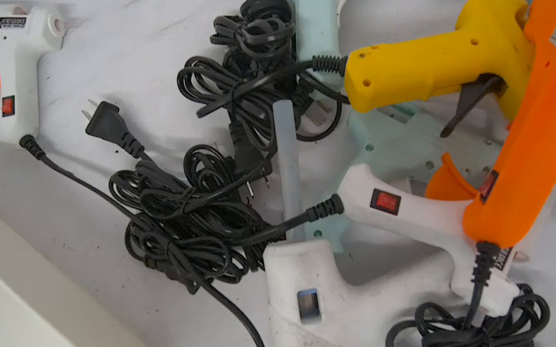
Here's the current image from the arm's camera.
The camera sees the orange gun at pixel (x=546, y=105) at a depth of 6 inches.
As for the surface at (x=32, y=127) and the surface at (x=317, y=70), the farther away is the surface at (x=32, y=127).
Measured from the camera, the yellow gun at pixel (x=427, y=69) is 9 inches away.
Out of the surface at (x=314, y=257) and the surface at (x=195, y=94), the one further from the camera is the surface at (x=195, y=94).
